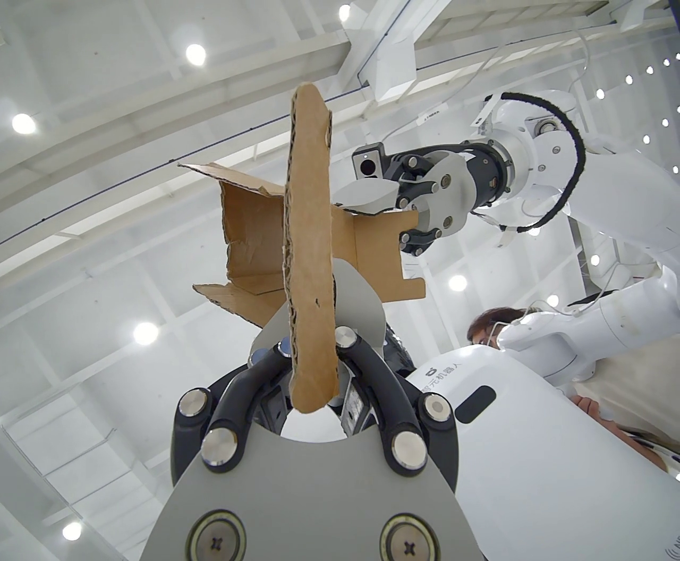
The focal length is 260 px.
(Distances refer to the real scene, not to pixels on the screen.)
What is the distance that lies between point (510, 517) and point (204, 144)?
3955 millimetres

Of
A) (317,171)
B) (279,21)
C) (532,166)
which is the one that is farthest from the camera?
(279,21)

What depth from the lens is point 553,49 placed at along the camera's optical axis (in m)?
3.664

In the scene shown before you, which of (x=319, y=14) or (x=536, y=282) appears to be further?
(x=536, y=282)

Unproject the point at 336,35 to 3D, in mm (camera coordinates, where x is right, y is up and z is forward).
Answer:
(164, 2846, 2901)

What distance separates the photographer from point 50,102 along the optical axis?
267.2 cm

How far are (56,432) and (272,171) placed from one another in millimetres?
5036

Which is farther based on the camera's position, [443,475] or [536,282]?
[536,282]

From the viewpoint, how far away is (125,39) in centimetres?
273.1

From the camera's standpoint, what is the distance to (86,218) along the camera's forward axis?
2.841 metres

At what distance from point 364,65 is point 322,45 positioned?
54.2 centimetres

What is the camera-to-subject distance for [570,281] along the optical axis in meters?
5.024

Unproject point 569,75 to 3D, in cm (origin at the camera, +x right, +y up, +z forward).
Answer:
(436.1, 347.1, 389.0)

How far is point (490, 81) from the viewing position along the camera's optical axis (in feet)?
12.373

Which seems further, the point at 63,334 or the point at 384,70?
the point at 63,334

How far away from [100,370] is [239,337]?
196.2cm

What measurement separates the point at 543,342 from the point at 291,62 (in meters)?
3.766

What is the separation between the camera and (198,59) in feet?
9.702

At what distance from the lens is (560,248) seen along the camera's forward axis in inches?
188.64

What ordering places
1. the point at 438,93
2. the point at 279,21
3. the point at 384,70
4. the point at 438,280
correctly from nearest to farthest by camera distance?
the point at 384,70, the point at 279,21, the point at 438,93, the point at 438,280

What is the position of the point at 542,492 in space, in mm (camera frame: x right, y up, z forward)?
(244, -242, 248)

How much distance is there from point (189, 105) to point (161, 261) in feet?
6.543

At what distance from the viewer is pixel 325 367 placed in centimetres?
10.1
